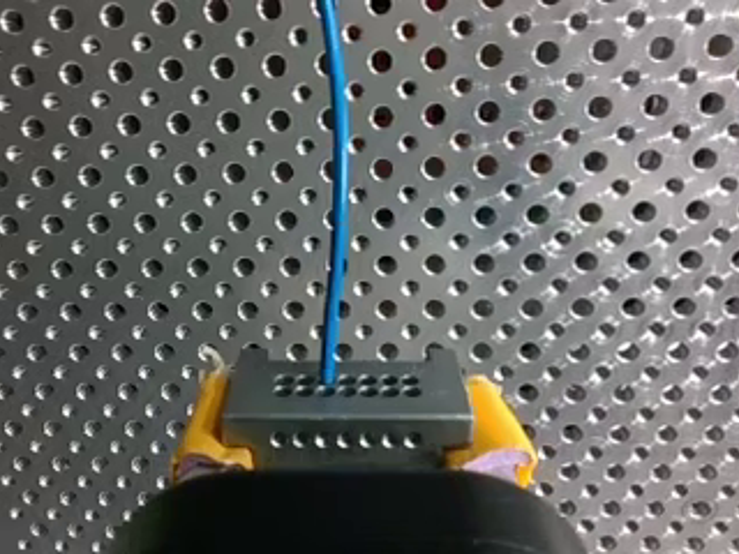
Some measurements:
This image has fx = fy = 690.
**What is the direct line distance between the spot at pixel (49, 358) and the spot at pixel (633, 430)?
A) 12.4 centimeters B) 56.5 centimeters C) 120.6 centimeters D) 26.5 centimeters**
D

**Distance of the spot at pixel (222, 49) from the lens?
A) 26.4 centimeters B) 45.2 centimeters C) 77.2 centimeters D) 15.4 centimeters**
A

**What is the distance between the camera and the spot at pixel (112, 250)?
A) 29.4 centimeters B) 7.7 centimeters C) 15.0 centimeters**
A

**What depth would a depth sensor at the camera report for the spot at pixel (590, 430)?
A) 84.9 centimeters B) 19.0 centimeters C) 31.3 centimeters D) 51.5 centimeters**
C

**Work out how far the spot at pixel (222, 49) is from the spot at pixel (590, 430).
A) 38.4 centimeters B) 12.9 centimeters C) 22.3 centimeters**
C

**What is the depth value of the spot at pixel (633, 430)?
A) 7.5 centimeters B) 63.5 centimeters C) 15.3 centimeters D) 31.2 centimeters**
D

**Does the gap between the lens and the spot at pixel (497, 335) exceed 20 centimeters?
A) Yes B) No**
A

